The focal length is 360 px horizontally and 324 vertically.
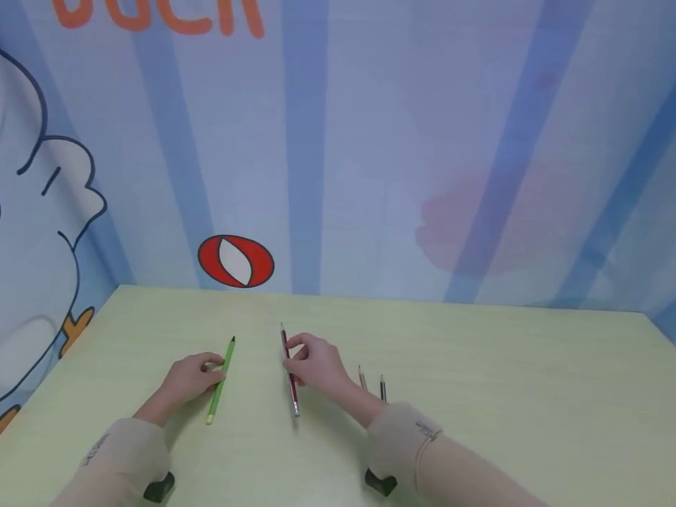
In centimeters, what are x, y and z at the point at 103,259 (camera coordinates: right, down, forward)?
(-43.4, 1.2, 63.3)

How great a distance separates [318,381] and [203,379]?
0.16m

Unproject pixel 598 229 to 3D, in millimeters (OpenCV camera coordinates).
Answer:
(404, -40, 617)

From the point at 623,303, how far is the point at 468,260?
0.32 meters

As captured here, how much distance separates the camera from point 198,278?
68.3cm

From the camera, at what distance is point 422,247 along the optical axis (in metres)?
0.64

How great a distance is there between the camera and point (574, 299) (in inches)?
28.32

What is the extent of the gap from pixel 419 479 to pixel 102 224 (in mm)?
628

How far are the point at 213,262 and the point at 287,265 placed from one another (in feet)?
0.45

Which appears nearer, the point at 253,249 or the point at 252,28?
the point at 252,28

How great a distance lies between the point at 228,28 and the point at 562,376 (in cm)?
67.2

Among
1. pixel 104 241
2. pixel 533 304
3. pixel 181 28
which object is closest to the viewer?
pixel 181 28

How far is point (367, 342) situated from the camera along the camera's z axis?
0.60m

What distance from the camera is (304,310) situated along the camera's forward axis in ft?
2.20

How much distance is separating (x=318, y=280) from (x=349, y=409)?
0.30 metres

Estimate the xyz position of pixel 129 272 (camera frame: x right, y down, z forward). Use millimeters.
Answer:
(-410, 42, 676)

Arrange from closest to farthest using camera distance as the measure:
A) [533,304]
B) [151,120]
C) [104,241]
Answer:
[151,120], [104,241], [533,304]

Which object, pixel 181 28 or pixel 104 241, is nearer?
pixel 181 28

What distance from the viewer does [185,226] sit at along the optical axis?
60.3cm

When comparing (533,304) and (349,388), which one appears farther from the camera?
(533,304)

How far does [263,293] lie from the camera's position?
27.65 inches

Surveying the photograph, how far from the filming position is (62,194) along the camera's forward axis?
0.52 meters

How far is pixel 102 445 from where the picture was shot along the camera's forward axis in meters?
0.34
